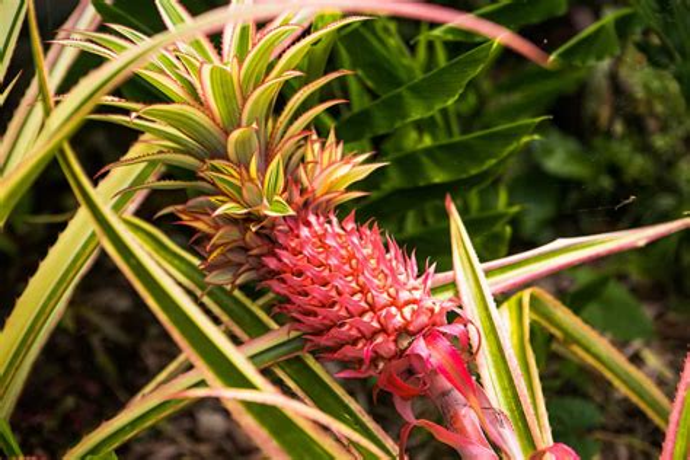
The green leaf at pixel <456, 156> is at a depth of 98.8 cm.
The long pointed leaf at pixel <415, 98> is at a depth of 96.7 cm.
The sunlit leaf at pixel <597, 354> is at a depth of 90.5 cm.
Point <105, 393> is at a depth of 116.6 cm.
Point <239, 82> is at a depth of 80.0 cm.
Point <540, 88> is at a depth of 113.6 cm.
